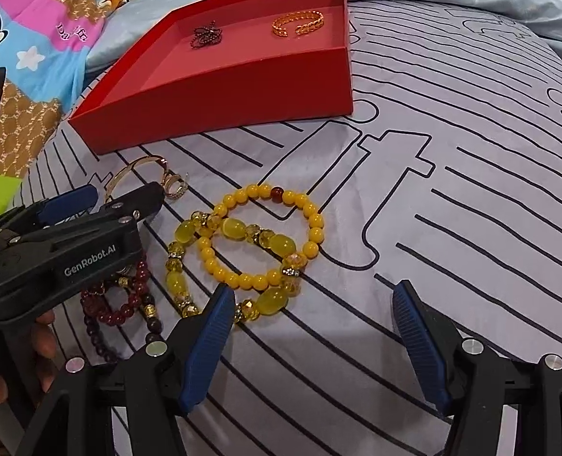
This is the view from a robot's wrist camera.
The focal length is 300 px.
For the log: distance between the point at (458, 37) and the point at (437, 364)?
(A) 29.7 cm
(B) 21.2 cm
(C) 15.1 cm
(A)
How far does the camera sit from the point at (335, 450)?
(A) 9.7 cm
(B) 14.5 cm
(A)
From where the camera stands, is the point at (457, 57) or the point at (206, 66) closer?
(A) the point at (457, 57)
(B) the point at (206, 66)
(A)
depth of the point at (458, 37)
(A) 21.2 cm
(B) 30.3 cm
(A)
So how much further back is the point at (217, 331) than the point at (437, 364), then?
(A) 5.7 cm
(B) 3.4 cm
(C) 9.6 cm
(B)
the depth at the point at (110, 322)?
(A) 29.6 cm
(B) 14.5 cm
(B)
Can you estimate how far the point at (457, 57) is from the point at (217, 331)?
(A) 26.7 cm
(B) 17.1 cm
(A)
